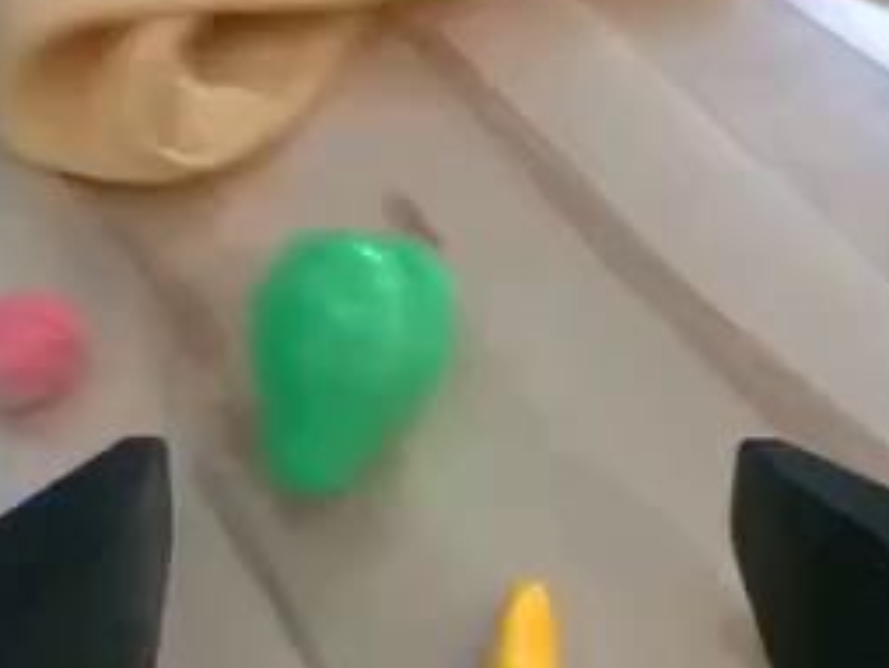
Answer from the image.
gripper opening for the green fruit at (355, 309):
0.044m.
measured depth of the yellow banana at (526, 659):
0.234m.
